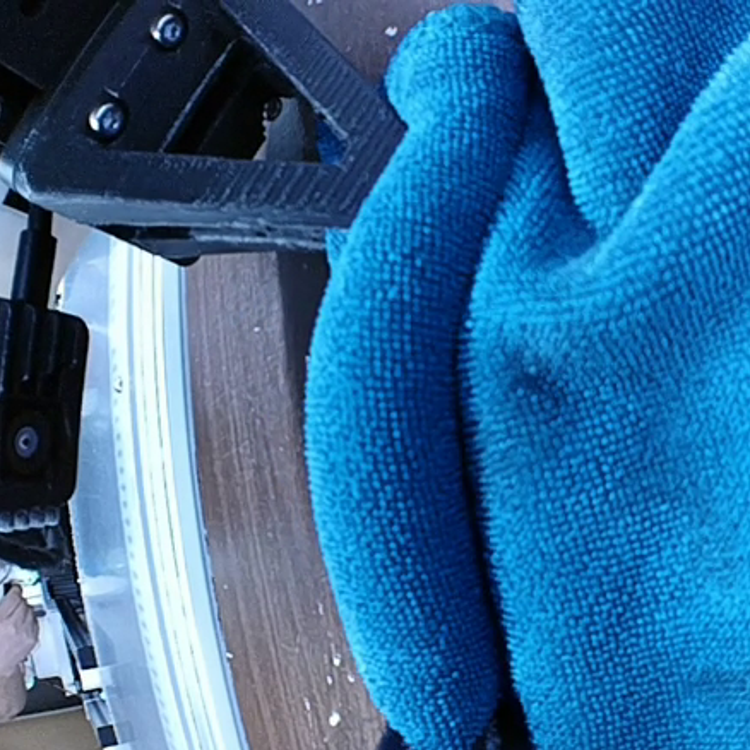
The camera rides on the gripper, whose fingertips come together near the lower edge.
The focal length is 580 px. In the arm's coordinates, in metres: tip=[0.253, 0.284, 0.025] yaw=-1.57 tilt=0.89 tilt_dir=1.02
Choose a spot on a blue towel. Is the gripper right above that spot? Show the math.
Blue towel: at (692, 413)
Going straight down, the gripper lands at: (507, 691)
Offset right in the picture ≈ 0.038 m
Offset up in the picture ≈ 0.053 m
Picture right, in the arm's axes = (cos(yaw), sin(yaw)) = (cos(-1.57), sin(-1.57)) = (0.001, -1.000)
Picture up, in the arm's axes = (-sin(yaw), cos(yaw)) = (1.000, 0.001)
Move = offset right × picture right + offset up × picture up = 0.038 × (0.001, -1.000) + 0.053 × (1.000, 0.001) = (0.053, -0.038) m
Goal = tip + move = (0.253, 0.284) + (0.053, -0.038) = (0.306, 0.246) m
Distance to move = √(0.053² + (-0.038)²) = 0.065 m
Lined up (within 0.02 m)? 0.065 ≥ 0.02, so no
